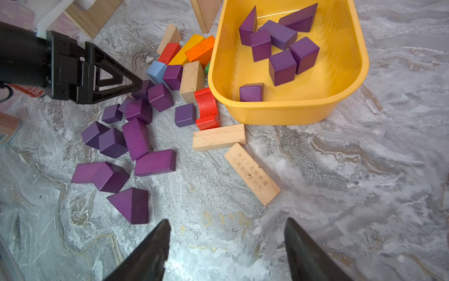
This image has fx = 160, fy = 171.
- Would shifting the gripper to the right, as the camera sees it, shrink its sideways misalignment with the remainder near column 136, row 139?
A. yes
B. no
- B. no
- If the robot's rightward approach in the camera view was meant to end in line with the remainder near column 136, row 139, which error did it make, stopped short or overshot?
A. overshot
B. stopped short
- A. overshot
